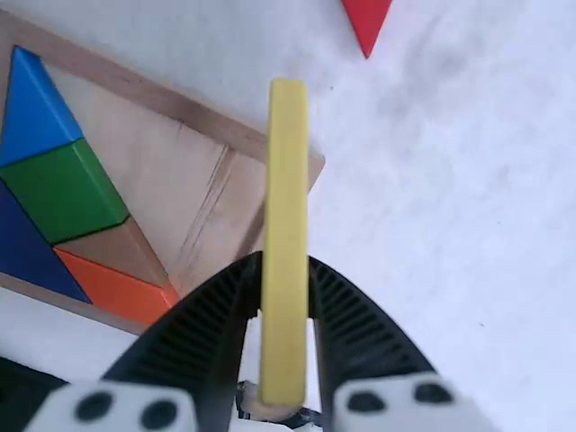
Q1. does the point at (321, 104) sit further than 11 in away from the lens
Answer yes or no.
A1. No.

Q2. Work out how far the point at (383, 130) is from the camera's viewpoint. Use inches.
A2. About 5.9 in.

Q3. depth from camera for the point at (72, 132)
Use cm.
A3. About 15.0 cm.

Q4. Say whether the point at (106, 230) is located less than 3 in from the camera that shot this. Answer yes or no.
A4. No.

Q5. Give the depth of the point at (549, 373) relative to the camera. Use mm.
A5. About 202 mm.

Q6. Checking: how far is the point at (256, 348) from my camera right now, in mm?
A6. About 204 mm.

